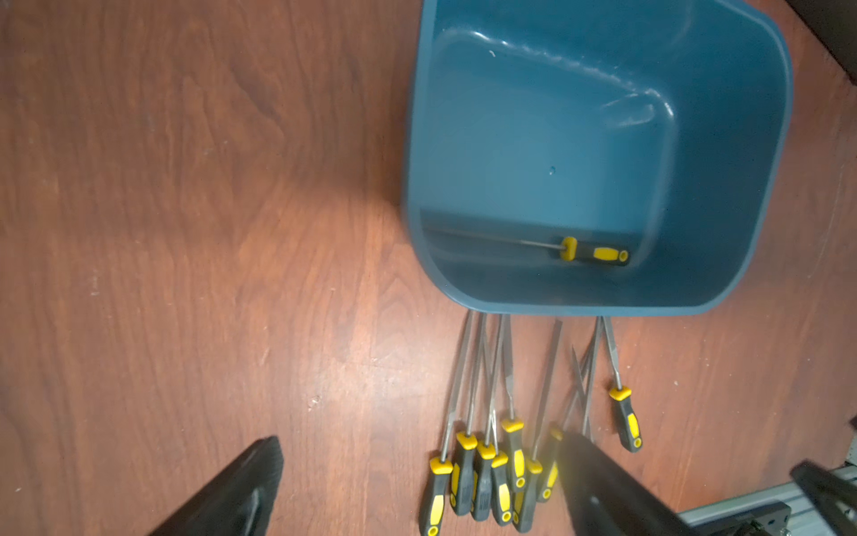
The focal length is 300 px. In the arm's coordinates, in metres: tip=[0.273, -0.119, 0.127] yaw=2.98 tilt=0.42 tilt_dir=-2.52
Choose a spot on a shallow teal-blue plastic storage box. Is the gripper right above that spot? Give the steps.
Shallow teal-blue plastic storage box: pixel (599, 119)
Spot straight below the gripper: (370, 321)
Error right in the picture ≈ 0.175 m
Error up in the picture ≈ 0.133 m
Picture right, in the arm's axes = (cos(yaw), sin(yaw)) = (cos(2.98), sin(2.98)) = (-0.987, 0.161)
Picture up, in the arm's axes = (-sin(yaw), cos(yaw)) = (-0.161, -0.987)
Move = error right * picture right + error up * picture up = 0.175 * (-0.987, 0.161) + 0.133 * (-0.161, -0.987) = (-0.194, -0.103) m
Target = tip + move = (0.273, -0.119) + (-0.194, -0.103) = (0.079, -0.222) m
Length of the move = sqrt((-0.194)^2 + (-0.103)^2) = 0.220 m
Lined up (within 0.02 m)? 0.220 >= 0.02, so no
